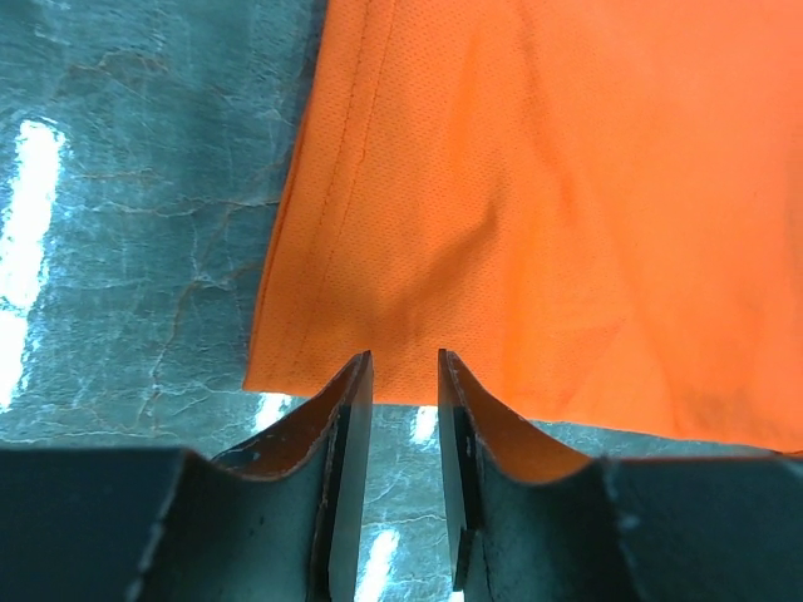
Prompt: How far to the left or right of where the gripper is pointing is the cloth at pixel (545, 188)? Round it.
Response: Right: 5 cm.

Prompt: Along the approach direction, how far must the gripper still advance to reach the cloth? Round it.
Response: 7 cm.

